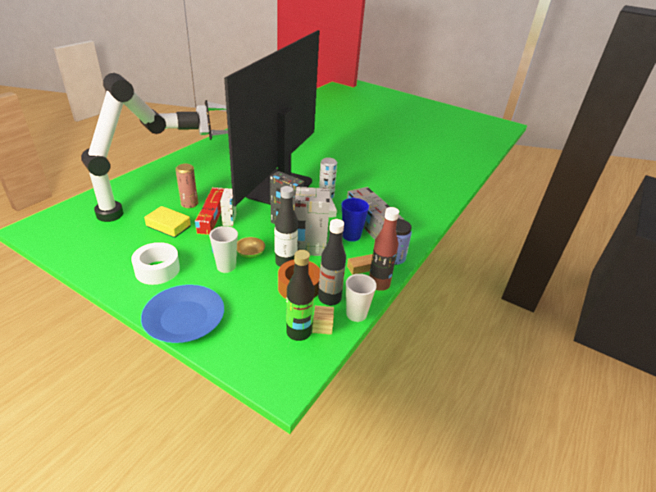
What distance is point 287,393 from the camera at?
Close to 0.94 m.
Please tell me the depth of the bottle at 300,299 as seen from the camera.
About 0.96 m from the camera.
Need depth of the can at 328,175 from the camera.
Approximately 1.47 m.
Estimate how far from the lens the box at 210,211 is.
About 1.35 m.
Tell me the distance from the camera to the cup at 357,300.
Somewhere near 1.05 m.
